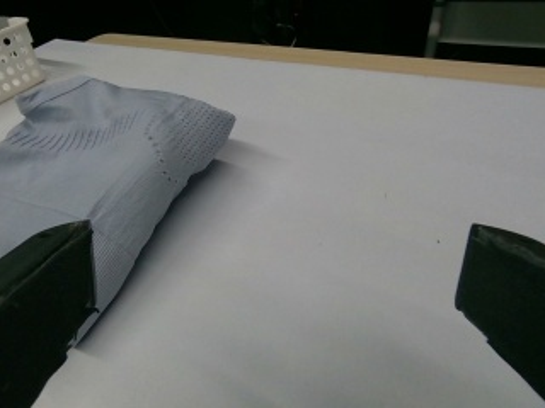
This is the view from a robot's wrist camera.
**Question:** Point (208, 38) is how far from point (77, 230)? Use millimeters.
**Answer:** 1606

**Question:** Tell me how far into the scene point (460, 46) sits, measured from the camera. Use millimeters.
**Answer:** 1498

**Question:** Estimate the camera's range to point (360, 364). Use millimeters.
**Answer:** 174

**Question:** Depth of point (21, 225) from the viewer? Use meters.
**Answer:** 0.205

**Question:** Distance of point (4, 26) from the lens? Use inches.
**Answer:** 17.9

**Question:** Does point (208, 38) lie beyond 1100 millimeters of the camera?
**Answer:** yes

